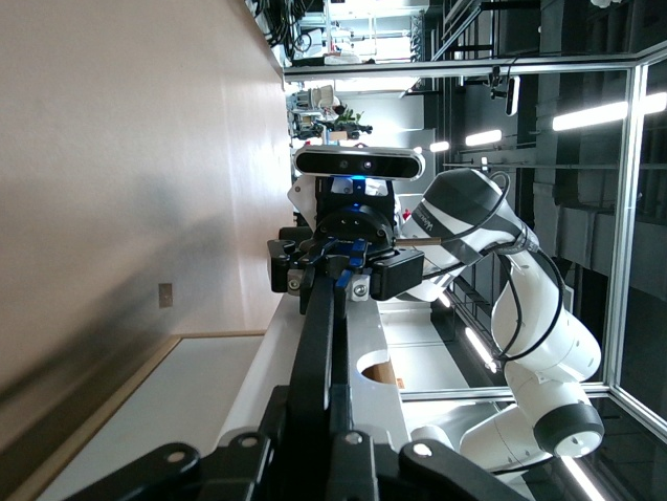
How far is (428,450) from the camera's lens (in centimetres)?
10.8

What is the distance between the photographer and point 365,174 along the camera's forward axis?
30.5 centimetres

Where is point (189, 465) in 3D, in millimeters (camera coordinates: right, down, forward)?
(-39, 58, 108)

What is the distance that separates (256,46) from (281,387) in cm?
91.5

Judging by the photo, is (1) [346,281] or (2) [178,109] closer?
(1) [346,281]

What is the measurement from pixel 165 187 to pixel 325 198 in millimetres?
187

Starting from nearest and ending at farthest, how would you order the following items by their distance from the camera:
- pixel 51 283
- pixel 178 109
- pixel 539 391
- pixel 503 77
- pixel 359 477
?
pixel 359 477 → pixel 51 283 → pixel 178 109 → pixel 539 391 → pixel 503 77

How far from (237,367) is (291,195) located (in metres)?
0.15

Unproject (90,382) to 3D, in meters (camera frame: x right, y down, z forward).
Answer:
(-0.165, 0.089, 0.274)

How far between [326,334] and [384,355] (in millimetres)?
62

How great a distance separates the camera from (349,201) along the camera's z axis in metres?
0.32

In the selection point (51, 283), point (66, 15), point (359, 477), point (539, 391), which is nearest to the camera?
point (359, 477)

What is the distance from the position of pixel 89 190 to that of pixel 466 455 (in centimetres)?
78.1

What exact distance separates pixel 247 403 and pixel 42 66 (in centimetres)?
23.4

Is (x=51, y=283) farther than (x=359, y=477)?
Yes

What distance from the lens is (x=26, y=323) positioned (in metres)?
0.22

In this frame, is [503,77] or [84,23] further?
[503,77]

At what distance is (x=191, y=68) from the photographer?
1.613 ft

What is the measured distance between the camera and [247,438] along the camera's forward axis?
119mm

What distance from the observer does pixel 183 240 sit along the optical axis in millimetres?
447

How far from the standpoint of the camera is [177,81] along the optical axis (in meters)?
0.45

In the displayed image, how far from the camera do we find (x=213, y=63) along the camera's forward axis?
58.4 centimetres

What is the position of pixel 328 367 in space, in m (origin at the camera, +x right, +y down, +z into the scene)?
(-0.002, 0.045, 0.154)
